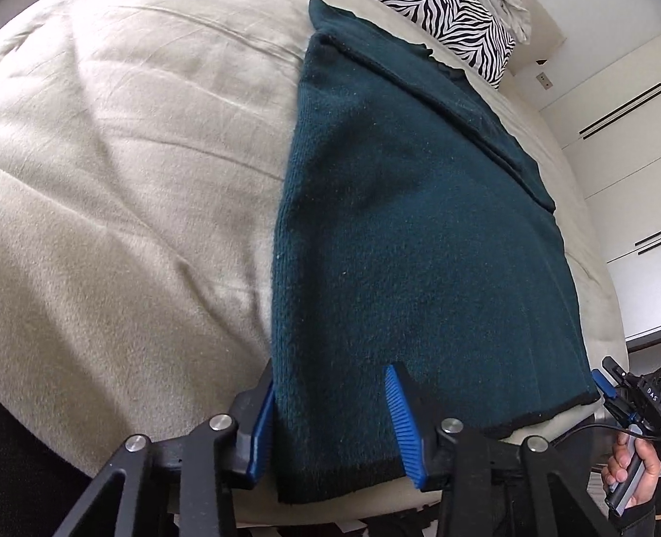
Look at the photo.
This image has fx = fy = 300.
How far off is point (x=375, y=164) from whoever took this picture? 19.3 cm.
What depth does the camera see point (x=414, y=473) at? 6.2 cm.
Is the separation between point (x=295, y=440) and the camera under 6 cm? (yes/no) No.
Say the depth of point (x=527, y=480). 4.7 cm.
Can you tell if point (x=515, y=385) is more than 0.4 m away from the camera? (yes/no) No.
